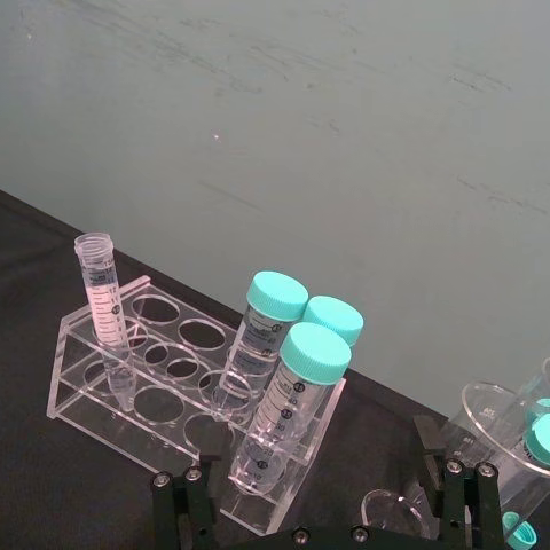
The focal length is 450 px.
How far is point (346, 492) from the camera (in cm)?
31.4
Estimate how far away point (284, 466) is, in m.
0.244
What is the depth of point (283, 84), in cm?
68.6
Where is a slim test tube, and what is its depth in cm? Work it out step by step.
Pixel: (107, 316)
Endpoints: (93, 325), (123, 318)
Size in pixels = √((123 − 93)² + (325 − 318)²) = 31 px
Actual size ≈ 1.6 cm
Distance from the camera = focal length × actual size / size in pixels = 450 × 1.6 / 31 = 23.2 cm
